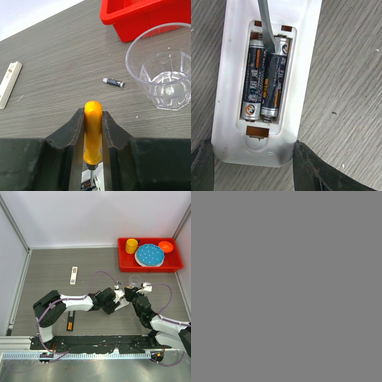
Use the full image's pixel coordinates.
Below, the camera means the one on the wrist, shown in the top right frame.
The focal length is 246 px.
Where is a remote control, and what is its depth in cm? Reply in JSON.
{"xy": [232, 90], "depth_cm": 13.0}
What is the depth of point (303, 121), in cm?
15.4
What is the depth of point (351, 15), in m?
0.14
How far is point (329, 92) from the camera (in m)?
0.15
